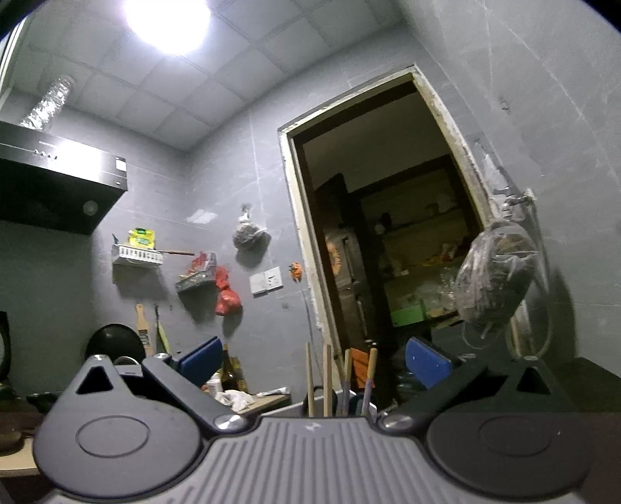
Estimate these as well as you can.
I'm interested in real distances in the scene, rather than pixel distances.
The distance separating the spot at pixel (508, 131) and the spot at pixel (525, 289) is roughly 44.7 cm.
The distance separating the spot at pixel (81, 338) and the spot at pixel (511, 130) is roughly 169.9 cm.
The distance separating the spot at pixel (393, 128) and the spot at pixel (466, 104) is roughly 93.3 cm.
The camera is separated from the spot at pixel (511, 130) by 58.9 cm.
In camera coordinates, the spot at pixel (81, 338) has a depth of 89.8 cm.
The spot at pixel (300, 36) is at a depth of 111.9 cm.
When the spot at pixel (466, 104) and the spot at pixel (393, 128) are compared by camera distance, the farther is the spot at pixel (393, 128).
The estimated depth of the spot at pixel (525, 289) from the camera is 57.5 cm.
